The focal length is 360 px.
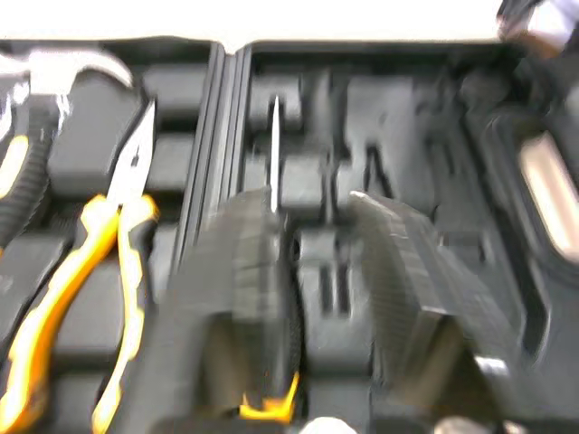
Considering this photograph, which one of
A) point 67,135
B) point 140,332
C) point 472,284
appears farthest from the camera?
point 67,135

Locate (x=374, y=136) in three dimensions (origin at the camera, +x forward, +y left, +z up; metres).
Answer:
(0.197, -0.047, 0.044)

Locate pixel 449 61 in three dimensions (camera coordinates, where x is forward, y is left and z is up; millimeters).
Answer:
(221, -100, 97)

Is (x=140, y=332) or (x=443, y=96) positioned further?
(x=443, y=96)

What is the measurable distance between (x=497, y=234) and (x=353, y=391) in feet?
0.334

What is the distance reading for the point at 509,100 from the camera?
21.2 centimetres

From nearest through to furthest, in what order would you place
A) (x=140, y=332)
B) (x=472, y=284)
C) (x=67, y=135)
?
(x=472, y=284)
(x=140, y=332)
(x=67, y=135)

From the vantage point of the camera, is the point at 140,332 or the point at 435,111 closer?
the point at 140,332

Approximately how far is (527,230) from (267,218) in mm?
146

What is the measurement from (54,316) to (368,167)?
15.6cm

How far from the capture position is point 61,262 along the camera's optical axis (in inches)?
5.86

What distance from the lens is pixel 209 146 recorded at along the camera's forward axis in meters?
0.177

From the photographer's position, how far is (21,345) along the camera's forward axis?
0.419 feet

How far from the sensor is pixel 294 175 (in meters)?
0.181

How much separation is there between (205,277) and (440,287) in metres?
0.041

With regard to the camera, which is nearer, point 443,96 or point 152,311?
point 152,311

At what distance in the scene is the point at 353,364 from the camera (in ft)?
0.458

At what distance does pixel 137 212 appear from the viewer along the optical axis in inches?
6.21

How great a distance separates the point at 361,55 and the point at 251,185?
11.5 cm

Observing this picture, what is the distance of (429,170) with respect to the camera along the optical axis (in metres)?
0.186

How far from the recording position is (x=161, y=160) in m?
0.178

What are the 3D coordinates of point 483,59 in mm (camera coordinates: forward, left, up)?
(219, -120, 98)

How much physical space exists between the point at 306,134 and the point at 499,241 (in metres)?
0.112
